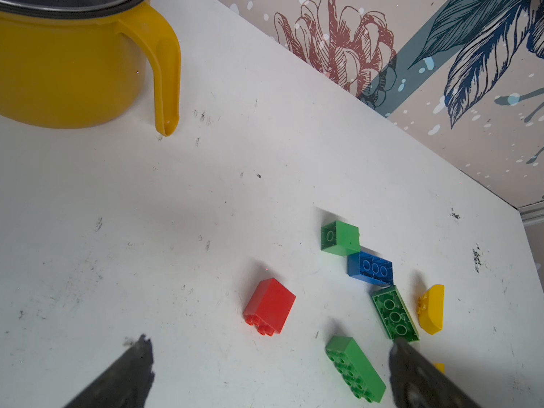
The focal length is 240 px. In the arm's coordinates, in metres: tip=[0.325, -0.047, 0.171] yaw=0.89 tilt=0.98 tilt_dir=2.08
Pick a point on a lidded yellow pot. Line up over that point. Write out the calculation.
Lidded yellow pot: pixel (35, 67)
Spot straight below the gripper: (186, 338)
Error right in the picture: about -0.134 m
Error up in the picture: about 0.156 m
Picture right, in the arm's axes = (cos(yaw), sin(yaw)) = (cos(0.89), sin(0.89)) = (0.629, 0.777)
Picture up, in the arm's axes = (-sin(yaw), cos(yaw)) = (-0.777, 0.629)
Move = error right * picture right + error up * picture up = -0.134 * (0.629, 0.777) + 0.156 * (-0.777, 0.629) = (-0.205, -0.006) m
New position = tip + move = (0.325, -0.047) + (-0.205, -0.006) = (0.120, -0.053) m
Length of the move = sqrt((-0.205)^2 + (-0.006)^2) = 0.205 m
Lined up to begin with (within 0.02 m)? 0.205 >= 0.02, so no
